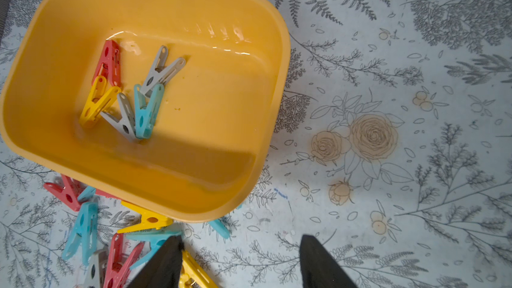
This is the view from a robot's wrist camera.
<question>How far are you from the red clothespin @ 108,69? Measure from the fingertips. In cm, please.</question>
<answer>It's 24 cm.</answer>
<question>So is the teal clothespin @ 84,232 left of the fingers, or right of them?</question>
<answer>I'm going with left.</answer>
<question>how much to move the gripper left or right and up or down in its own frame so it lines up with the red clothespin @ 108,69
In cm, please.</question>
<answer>Shift 16 cm left and 4 cm up.</answer>
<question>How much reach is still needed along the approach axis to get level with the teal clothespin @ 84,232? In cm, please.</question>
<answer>Around 8 cm to go.</answer>
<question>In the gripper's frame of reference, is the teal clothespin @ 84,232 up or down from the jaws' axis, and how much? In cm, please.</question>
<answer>You'd move 9 cm down.</answer>
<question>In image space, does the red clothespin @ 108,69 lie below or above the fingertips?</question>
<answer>In the 2D image, the red clothespin @ 108,69 is above the fingertips.</answer>
